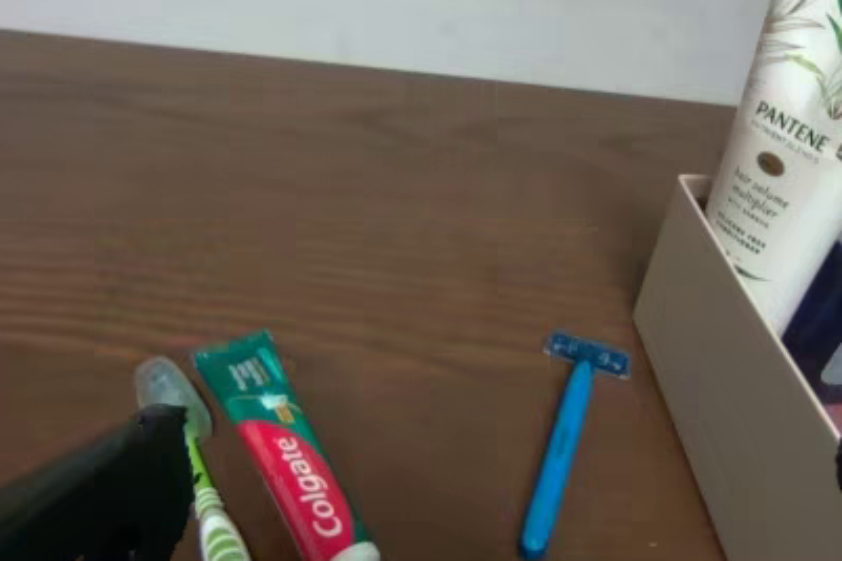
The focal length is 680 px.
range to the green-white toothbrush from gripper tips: 8.4 inches
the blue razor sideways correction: Right 1.7 inches
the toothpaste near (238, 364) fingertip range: 9.0 inches
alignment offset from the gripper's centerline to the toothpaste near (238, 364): Left 4.4 inches, down 4.8 inches
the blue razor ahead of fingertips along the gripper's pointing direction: 7.6 inches
